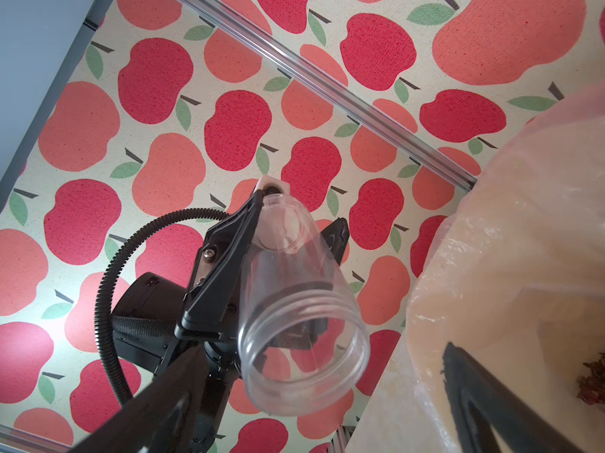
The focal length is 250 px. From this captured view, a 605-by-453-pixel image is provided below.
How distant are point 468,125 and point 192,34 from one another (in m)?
0.649

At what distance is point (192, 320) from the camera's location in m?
0.147

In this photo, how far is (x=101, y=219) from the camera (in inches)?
24.88

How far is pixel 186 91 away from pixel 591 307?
0.768 metres

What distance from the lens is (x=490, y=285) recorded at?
21.2cm

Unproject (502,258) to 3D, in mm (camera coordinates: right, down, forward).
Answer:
(180, 27, 213)

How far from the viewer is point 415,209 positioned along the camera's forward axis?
680 mm

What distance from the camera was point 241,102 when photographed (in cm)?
62.8

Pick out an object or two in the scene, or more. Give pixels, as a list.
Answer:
- held jar [295, 313]

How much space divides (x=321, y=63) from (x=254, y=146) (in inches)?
9.58

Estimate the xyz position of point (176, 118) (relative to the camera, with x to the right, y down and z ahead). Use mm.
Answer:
(-296, -240, 621)

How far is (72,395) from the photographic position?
0.678 meters

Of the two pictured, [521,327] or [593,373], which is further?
[593,373]

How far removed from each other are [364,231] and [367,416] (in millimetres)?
428

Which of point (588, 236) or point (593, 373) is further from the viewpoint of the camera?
point (593, 373)

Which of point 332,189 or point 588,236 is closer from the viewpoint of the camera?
point 588,236

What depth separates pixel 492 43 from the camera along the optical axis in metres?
0.316

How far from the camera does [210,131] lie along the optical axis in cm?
62.9
